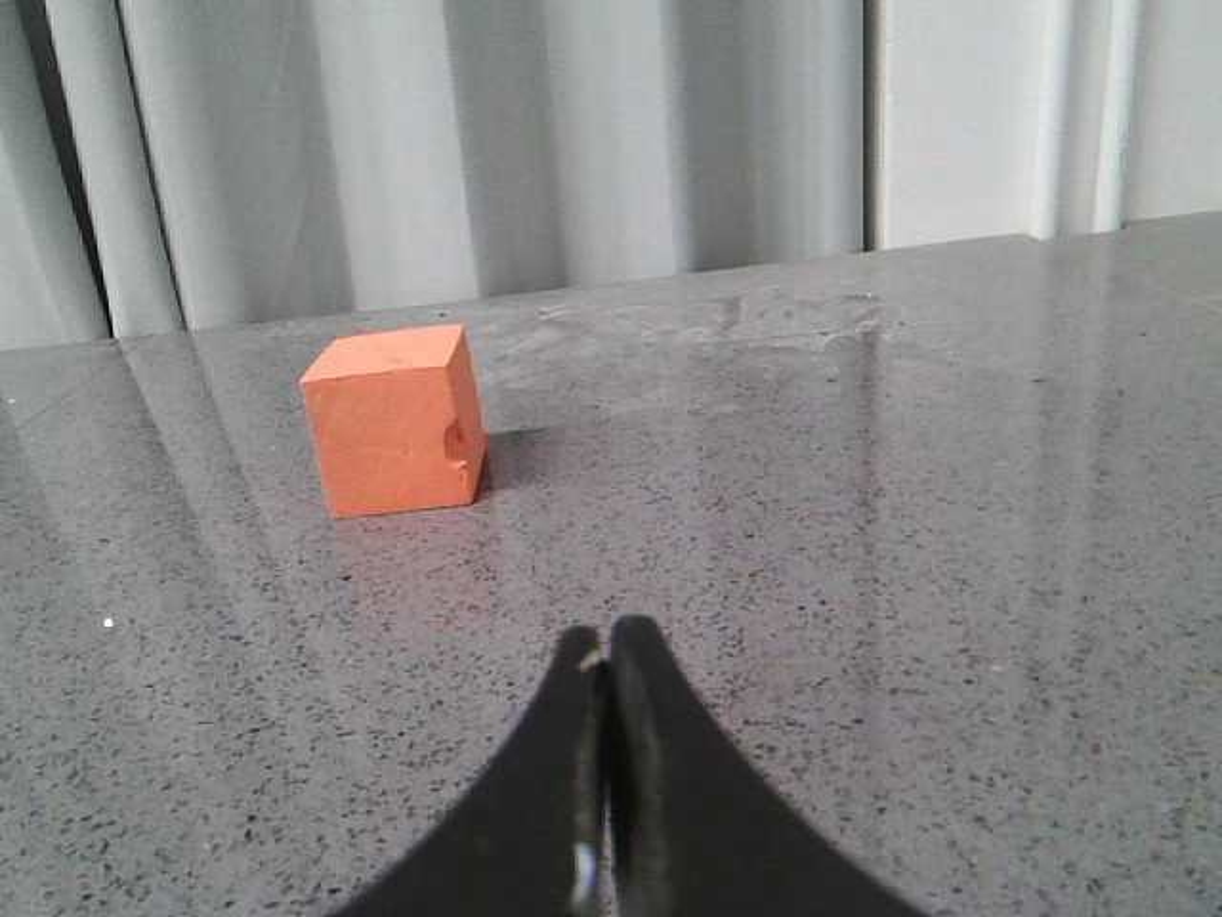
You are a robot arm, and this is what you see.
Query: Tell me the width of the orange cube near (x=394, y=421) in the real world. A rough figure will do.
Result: About 7 cm, judging by the image.
